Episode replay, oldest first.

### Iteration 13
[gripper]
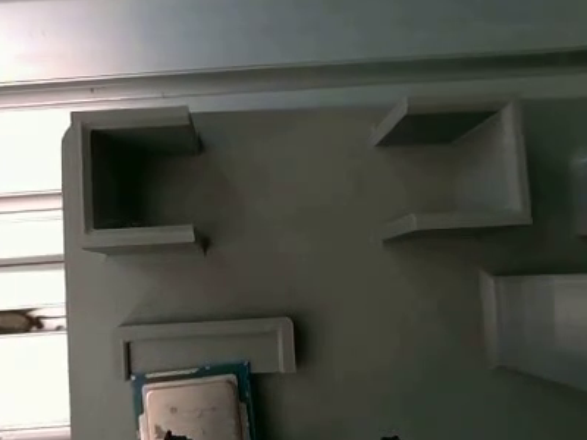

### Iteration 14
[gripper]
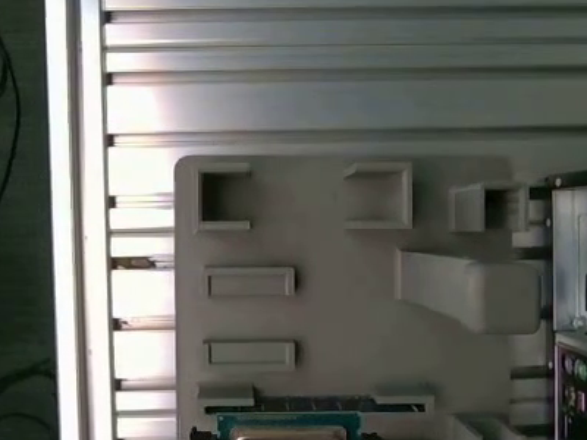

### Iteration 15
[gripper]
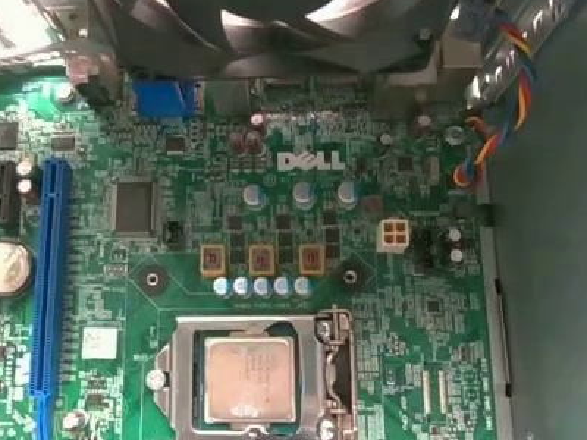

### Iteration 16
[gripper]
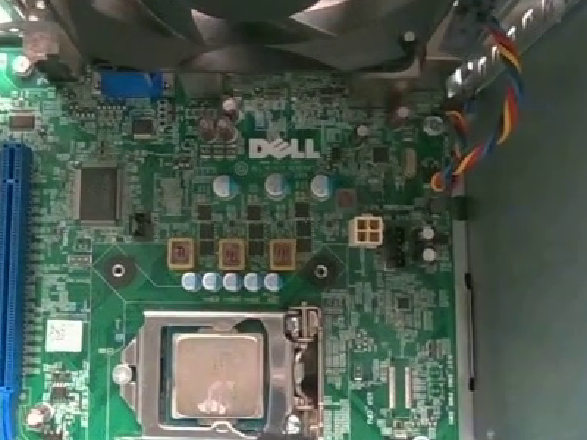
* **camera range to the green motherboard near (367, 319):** 204 mm.
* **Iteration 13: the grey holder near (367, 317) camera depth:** 198 mm.
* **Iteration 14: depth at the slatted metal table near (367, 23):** 385 mm.
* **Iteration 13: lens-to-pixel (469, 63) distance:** 217 mm.
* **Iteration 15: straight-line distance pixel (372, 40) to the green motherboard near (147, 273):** 111 mm.
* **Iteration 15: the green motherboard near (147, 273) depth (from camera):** 209 mm.
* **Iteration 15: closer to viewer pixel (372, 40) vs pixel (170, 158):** Pixel (372, 40).
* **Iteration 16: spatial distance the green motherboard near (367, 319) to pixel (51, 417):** 115 mm.
